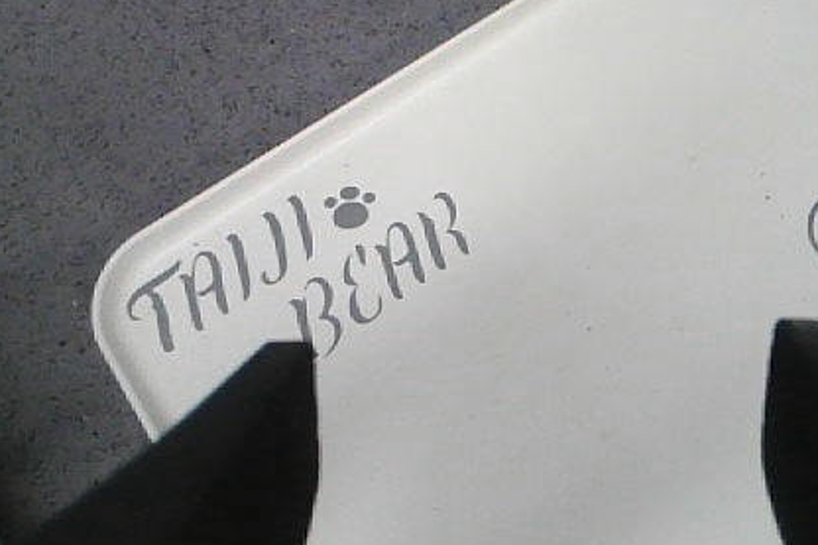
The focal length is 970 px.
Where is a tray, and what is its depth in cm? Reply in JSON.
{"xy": [539, 250], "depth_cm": 40.6}
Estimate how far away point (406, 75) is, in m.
0.436
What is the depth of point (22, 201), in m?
0.421
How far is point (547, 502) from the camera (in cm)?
36.4
